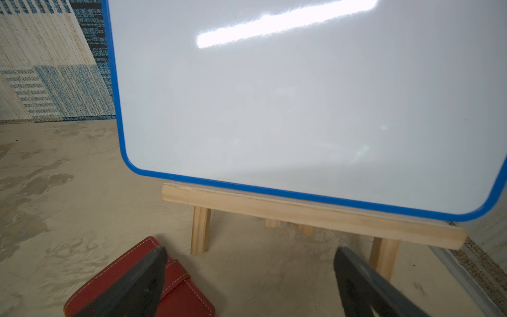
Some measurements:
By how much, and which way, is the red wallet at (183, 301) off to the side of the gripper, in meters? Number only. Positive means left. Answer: 0.058
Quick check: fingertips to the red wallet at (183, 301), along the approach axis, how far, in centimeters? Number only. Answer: 2.2
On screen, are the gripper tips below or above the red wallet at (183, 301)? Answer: above
